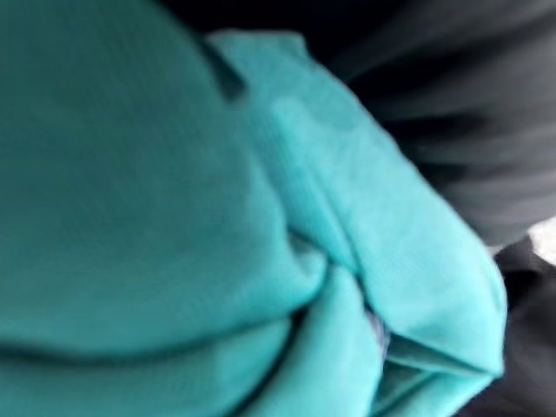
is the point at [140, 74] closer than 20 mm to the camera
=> No.
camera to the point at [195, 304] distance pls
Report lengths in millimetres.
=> 43 mm.
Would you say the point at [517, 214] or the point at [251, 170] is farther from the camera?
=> The point at [517, 214].
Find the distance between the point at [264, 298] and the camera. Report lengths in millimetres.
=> 48 mm.
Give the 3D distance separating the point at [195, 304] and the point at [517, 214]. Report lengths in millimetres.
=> 107 mm.
